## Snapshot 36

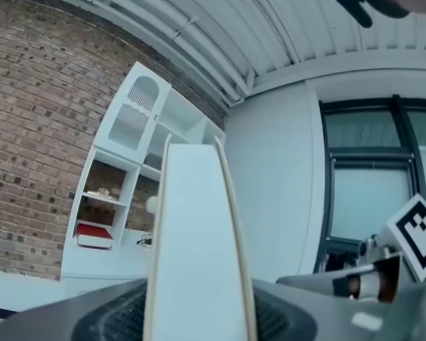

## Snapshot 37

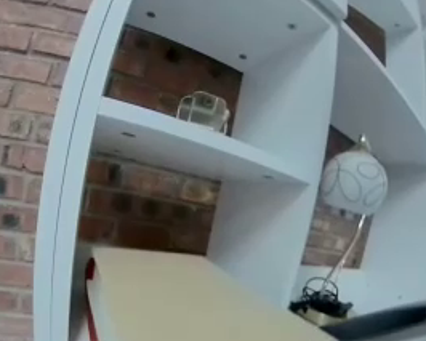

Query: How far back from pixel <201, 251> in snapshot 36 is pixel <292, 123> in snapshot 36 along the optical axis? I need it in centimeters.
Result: 143.1 cm.
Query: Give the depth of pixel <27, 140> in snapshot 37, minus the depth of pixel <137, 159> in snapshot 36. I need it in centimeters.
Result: -42.8 cm.
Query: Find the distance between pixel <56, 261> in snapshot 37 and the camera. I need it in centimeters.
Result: 16.1 cm.
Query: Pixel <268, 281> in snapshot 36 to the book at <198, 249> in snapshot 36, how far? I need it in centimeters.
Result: 129.7 cm.
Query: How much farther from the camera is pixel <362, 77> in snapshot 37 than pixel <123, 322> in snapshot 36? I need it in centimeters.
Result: 41.3 cm.
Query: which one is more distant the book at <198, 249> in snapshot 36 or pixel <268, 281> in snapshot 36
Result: Pixel <268, 281> in snapshot 36.
